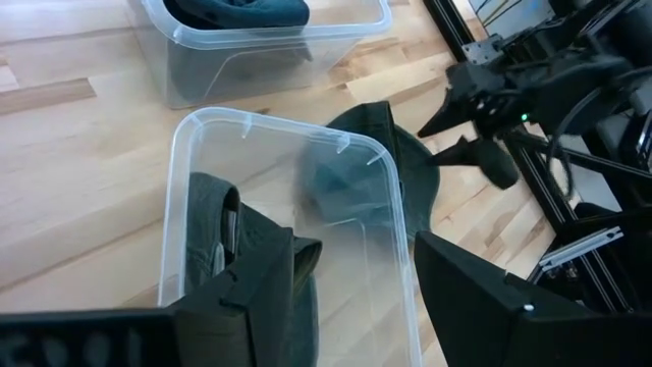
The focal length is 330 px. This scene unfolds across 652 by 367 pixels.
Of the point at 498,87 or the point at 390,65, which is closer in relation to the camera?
the point at 498,87

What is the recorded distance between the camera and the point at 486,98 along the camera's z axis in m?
0.37

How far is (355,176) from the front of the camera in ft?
1.05

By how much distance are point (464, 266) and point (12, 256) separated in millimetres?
356

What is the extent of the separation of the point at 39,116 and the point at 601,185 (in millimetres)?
987

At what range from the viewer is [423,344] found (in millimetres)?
449

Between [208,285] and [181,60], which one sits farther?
[181,60]

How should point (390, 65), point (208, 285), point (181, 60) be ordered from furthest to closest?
point (390, 65)
point (181, 60)
point (208, 285)

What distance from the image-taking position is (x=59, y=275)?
0.28 meters

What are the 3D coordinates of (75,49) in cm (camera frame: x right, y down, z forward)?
(-26.3, -14.3, 33.8)

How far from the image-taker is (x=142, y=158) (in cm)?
34.2

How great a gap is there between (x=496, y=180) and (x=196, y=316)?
1.339 ft

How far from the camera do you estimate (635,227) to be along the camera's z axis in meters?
0.57

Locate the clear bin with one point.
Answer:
[276, 126]

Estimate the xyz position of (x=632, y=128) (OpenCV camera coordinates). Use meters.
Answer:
(0.821, -0.157, 0.884)

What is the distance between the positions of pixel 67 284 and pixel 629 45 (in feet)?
1.89

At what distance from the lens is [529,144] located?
686 millimetres

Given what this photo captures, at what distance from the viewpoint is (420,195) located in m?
0.50
